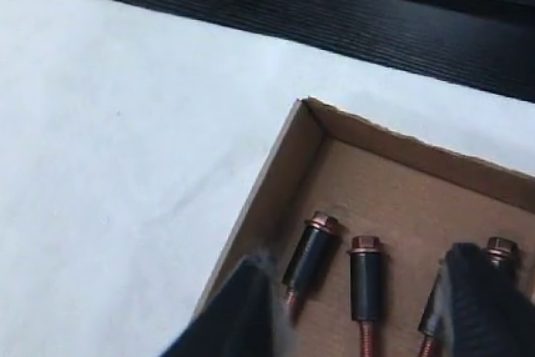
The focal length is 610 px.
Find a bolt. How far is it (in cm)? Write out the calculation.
Location: (366, 251)
Edge pixels: (352, 312), (383, 310)
Apparent span = sqrt((383 - 352)^2 + (312 - 310)^2) = 31 px
Physical span: about 1.8 cm
Depth = focal length * physical span / apparent span = 610 * 1.8 / 31 = 35.4 cm
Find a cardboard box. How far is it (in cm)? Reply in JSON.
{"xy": [409, 192], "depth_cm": 37.6}
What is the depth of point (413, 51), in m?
0.420
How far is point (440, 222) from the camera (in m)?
0.368
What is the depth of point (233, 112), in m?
0.423
